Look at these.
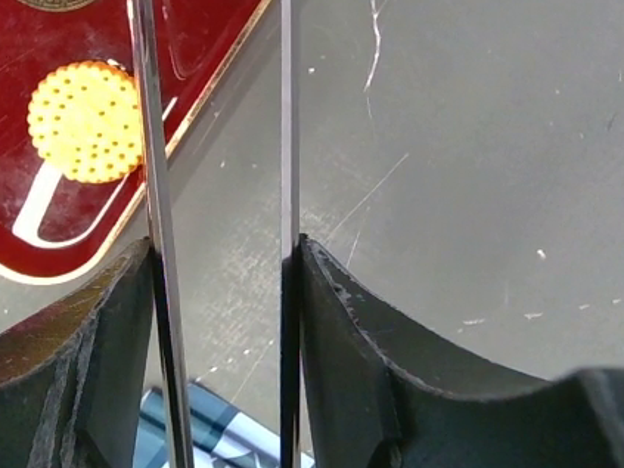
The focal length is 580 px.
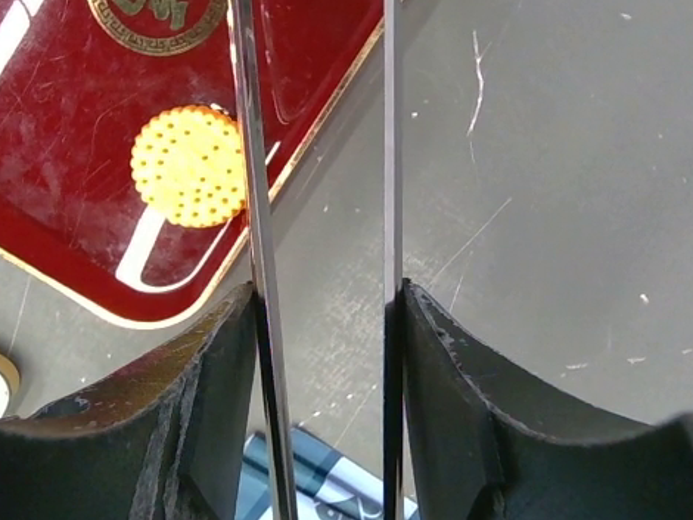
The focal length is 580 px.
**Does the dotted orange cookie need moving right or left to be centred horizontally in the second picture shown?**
right

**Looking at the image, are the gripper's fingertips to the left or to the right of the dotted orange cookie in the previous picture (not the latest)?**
right

